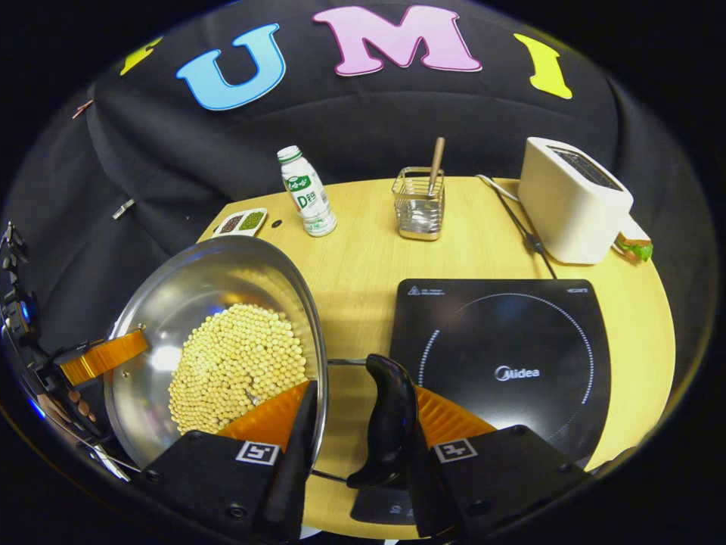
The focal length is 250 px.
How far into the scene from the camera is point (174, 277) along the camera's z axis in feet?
0.64

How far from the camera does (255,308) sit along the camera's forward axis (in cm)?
20.3

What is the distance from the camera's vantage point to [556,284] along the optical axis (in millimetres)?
248

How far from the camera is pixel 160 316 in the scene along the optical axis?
0.19m

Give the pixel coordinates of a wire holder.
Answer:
[420,204]

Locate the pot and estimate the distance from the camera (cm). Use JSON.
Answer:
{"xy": [222, 341], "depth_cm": 19.4}

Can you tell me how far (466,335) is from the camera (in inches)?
9.27

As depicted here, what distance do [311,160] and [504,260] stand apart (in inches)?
23.94

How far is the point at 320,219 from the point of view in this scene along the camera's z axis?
0.45m

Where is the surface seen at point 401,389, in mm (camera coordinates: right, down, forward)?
(19, 63, 103)

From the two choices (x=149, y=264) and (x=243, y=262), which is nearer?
(x=243, y=262)

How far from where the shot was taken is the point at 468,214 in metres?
0.44

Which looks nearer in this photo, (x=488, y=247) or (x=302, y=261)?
(x=488, y=247)

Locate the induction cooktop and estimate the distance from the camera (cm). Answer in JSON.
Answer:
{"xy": [511, 363], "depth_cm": 20.1}

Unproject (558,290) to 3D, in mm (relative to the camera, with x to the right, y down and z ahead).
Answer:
(257, 24, 242)

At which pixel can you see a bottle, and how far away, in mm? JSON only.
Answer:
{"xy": [305, 193], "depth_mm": 398}

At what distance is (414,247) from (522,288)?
0.20m

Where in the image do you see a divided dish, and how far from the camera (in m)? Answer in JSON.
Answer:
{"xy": [240, 221], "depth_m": 0.569}

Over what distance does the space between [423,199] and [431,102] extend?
416mm

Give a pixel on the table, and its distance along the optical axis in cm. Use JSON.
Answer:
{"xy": [367, 264], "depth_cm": 40.4}

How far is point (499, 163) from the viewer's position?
1.935 ft

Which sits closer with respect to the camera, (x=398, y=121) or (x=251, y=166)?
(x=398, y=121)

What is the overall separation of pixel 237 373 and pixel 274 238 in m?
0.40
